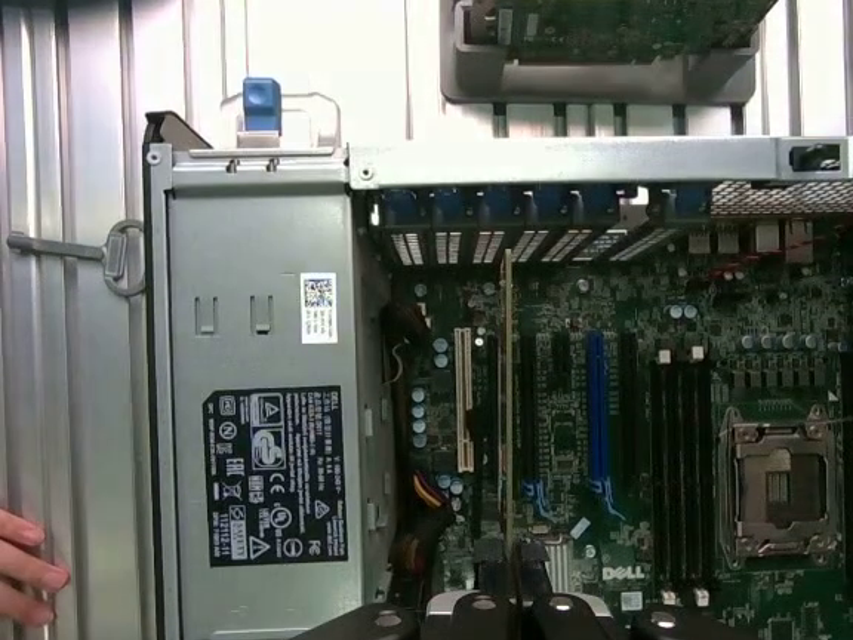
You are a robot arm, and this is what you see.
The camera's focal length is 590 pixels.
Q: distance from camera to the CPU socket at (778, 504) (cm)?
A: 36.2
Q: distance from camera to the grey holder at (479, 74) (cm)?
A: 36.1
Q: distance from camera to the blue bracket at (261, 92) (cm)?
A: 21.2
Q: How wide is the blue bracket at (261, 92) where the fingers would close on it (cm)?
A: 1.3
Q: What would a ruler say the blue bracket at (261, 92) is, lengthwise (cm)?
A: 1.8
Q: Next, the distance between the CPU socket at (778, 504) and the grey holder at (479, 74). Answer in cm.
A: 32.7
